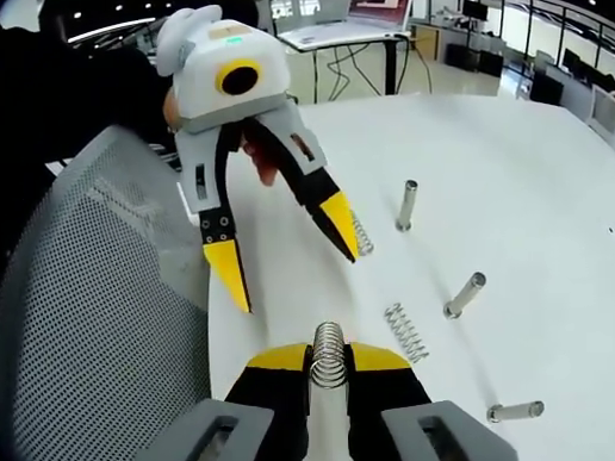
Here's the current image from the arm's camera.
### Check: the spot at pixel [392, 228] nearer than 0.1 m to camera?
nope

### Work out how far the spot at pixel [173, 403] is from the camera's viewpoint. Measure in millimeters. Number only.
158

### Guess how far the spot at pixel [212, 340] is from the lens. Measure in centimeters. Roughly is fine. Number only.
20

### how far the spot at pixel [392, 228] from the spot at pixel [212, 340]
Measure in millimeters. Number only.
208

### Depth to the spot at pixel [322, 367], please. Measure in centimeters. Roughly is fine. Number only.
11

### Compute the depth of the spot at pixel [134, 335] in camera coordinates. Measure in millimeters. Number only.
164

